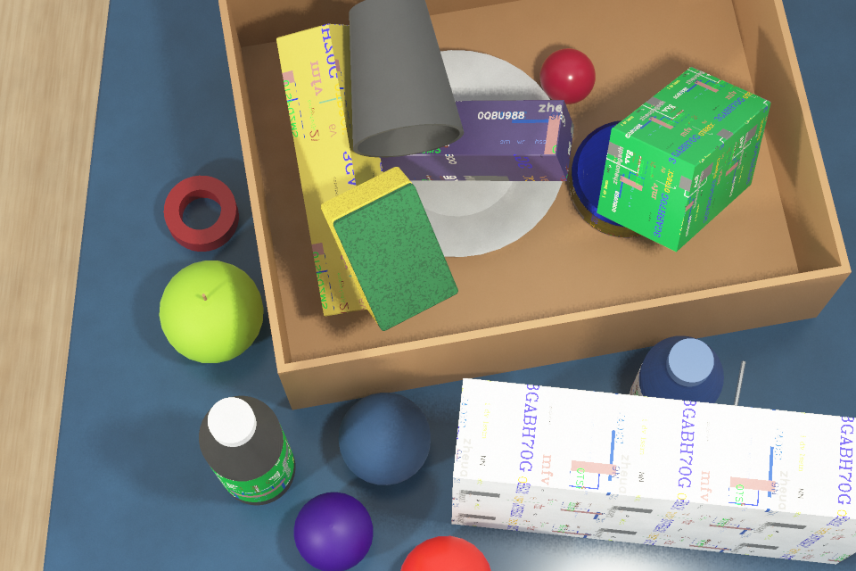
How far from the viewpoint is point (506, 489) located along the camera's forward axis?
1.13 metres

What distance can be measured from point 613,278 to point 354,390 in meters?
0.22

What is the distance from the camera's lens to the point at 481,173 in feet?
4.28

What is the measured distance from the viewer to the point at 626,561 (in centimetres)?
129.2

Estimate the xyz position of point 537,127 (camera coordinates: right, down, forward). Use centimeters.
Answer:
(7.8, -11.3, 127.5)

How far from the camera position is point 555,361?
1.33 m

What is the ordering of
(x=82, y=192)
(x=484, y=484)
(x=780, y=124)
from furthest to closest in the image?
(x=82, y=192) → (x=780, y=124) → (x=484, y=484)

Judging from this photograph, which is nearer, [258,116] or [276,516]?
[276,516]

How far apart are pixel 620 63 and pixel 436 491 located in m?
0.37

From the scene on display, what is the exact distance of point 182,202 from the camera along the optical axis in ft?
4.45

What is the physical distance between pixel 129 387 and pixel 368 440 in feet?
0.66

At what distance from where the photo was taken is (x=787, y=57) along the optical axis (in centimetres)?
127.3

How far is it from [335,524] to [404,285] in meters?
0.18

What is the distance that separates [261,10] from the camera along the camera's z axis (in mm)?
1346

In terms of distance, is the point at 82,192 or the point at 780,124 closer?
the point at 780,124

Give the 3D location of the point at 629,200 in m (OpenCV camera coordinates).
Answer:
(0.141, -0.060, 1.245)

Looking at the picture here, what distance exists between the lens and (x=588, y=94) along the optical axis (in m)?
1.36
